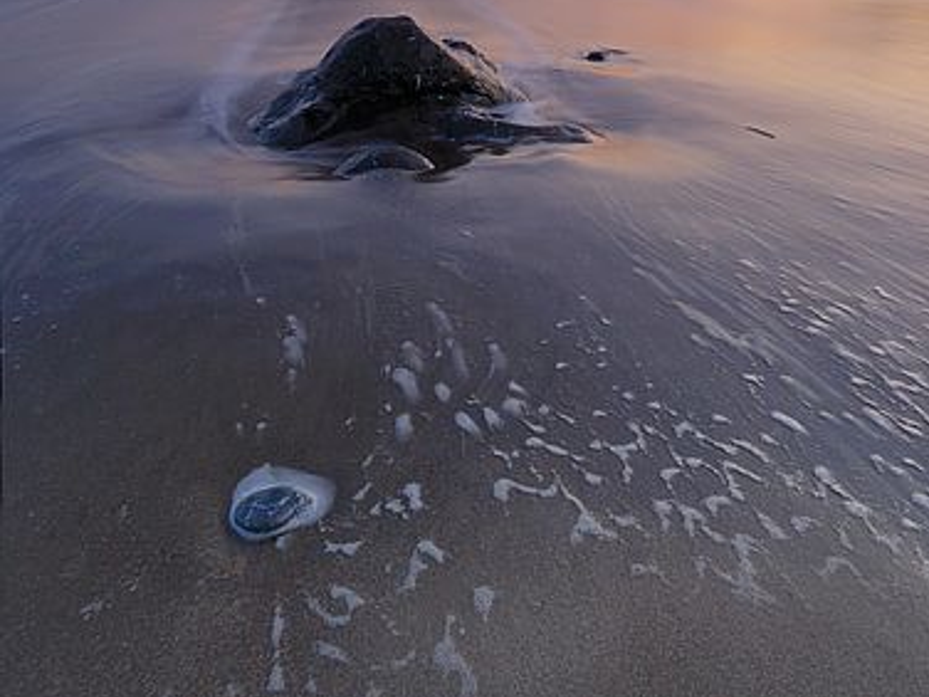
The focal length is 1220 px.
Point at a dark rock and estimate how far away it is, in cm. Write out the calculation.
Pixel: (379, 82)
Edges: (253, 117), (490, 60)
Apparent size = sqrt((490 - 253)^2 + (117 - 60)^2) = 244 px
Physical size: about 60.0 cm
Distance from the camera = focal length * physical size / apparent size = 1220 * 60.0 / 244 = 300.0 cm
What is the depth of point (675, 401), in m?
1.780
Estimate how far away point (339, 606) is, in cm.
142.6
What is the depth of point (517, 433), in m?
1.707
